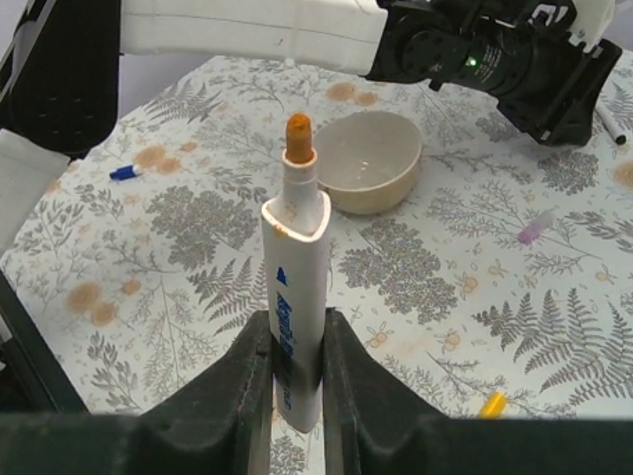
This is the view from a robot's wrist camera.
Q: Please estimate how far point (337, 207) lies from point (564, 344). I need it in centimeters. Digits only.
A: 24.4
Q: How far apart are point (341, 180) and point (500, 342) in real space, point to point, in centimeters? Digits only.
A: 23.6
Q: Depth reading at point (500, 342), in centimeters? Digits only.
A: 44.8
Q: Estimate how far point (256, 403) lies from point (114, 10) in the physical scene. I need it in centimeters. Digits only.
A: 29.2
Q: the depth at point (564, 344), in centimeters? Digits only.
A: 43.6
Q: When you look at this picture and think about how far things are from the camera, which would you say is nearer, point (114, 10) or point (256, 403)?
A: point (256, 403)
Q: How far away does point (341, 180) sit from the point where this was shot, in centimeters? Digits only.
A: 58.4
